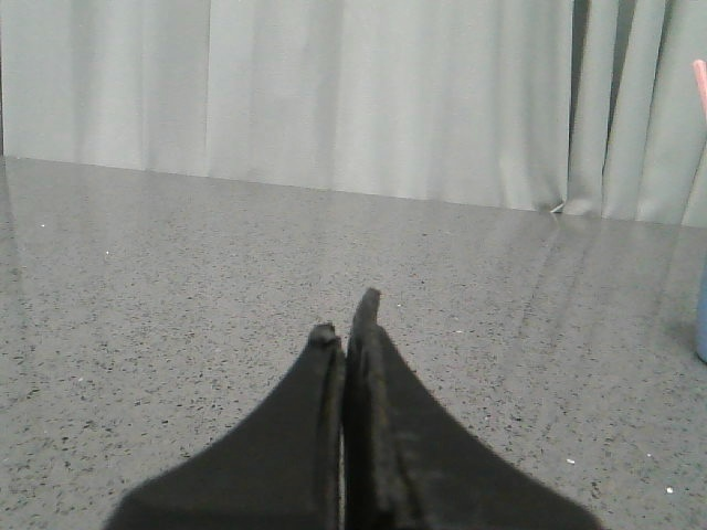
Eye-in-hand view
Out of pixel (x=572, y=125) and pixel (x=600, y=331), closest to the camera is pixel (x=600, y=331).
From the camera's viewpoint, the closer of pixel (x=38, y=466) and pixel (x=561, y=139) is pixel (x=38, y=466).
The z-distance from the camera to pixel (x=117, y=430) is 25.4 cm.
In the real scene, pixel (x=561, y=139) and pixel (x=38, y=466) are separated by 71.5 cm, point to point.
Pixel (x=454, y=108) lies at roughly 75.8 cm from the camera.
